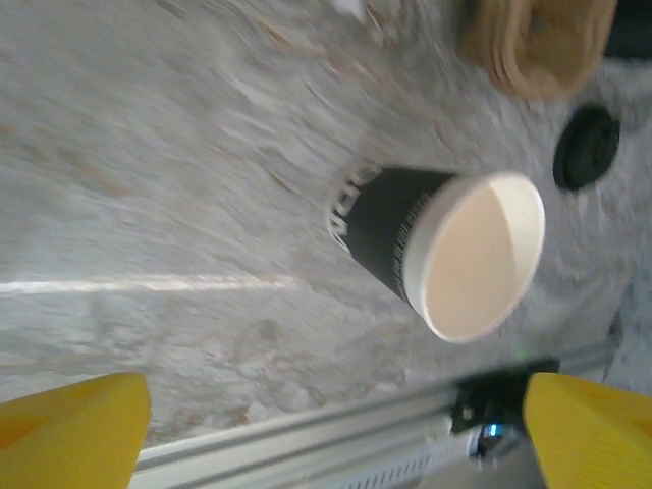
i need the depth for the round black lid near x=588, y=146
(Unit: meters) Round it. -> Approximately 0.38 m.
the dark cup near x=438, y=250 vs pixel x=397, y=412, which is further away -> Farther: pixel x=397, y=412
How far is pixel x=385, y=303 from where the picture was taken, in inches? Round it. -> Roughly 13 in from the viewpoint.
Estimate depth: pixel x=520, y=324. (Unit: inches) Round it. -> Estimated at 18 in.
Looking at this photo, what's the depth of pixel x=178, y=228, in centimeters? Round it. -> Estimated at 22 cm.
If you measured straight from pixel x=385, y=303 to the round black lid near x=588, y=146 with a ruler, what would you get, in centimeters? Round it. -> Best guess: 25 cm.
